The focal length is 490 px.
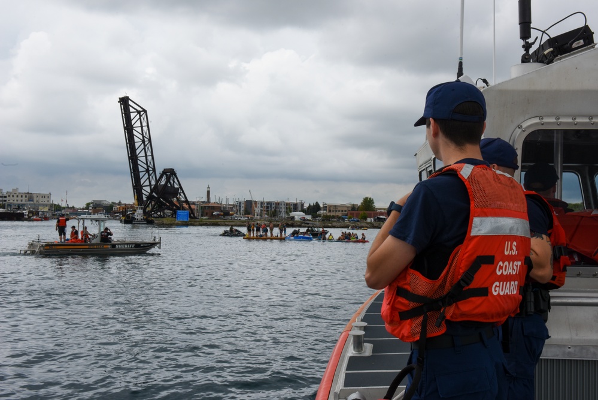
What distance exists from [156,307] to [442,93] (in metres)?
13.9

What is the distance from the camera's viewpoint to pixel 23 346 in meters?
9.97

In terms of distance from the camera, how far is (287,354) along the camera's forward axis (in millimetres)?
9734

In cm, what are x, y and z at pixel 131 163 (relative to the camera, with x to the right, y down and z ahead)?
(-2290, -499, 6756)

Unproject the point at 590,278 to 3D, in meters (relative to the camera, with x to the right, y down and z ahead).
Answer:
(1.84, 0.49, 3.12)

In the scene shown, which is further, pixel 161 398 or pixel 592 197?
pixel 161 398

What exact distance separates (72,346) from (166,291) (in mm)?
7806

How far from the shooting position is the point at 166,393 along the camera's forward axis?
7.53 metres

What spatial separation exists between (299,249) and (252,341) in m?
33.3

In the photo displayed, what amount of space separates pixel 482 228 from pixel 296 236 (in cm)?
5842

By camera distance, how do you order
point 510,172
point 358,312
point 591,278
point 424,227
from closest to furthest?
point 424,227 → point 510,172 → point 591,278 → point 358,312

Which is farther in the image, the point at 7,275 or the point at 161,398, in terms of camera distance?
the point at 7,275

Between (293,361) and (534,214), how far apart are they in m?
7.63

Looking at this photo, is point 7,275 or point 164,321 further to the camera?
point 7,275

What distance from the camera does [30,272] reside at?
22.1m

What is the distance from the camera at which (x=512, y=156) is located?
8.28 feet

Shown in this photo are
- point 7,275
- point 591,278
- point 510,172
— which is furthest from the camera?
point 7,275

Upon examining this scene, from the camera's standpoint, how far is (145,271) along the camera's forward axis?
23.3 m

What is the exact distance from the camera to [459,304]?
5.35 ft

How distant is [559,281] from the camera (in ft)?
8.21

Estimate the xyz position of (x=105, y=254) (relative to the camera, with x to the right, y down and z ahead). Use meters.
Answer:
(-11.25, 3.16, 28.69)

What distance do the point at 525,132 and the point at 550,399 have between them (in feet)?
5.22

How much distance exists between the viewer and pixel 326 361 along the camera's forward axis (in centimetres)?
938
